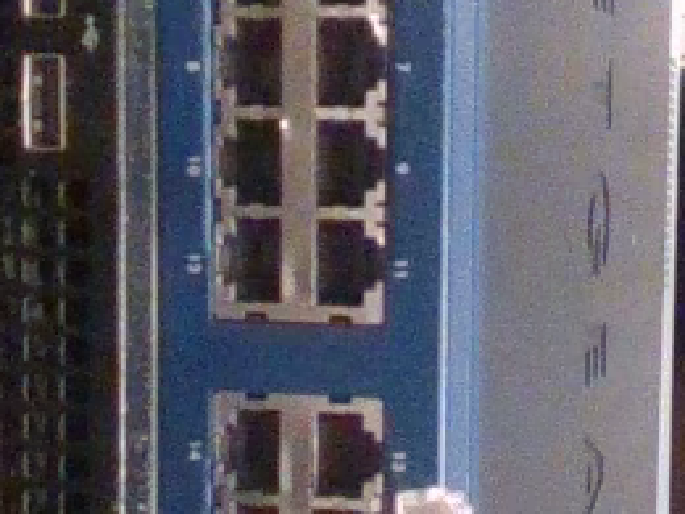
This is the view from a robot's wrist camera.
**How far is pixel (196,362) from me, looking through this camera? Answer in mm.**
238

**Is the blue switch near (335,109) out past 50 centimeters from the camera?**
no

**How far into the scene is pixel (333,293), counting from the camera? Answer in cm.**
23.2

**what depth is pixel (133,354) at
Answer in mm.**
235

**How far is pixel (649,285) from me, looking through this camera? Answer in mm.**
401

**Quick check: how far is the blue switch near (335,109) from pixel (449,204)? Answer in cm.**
2.1

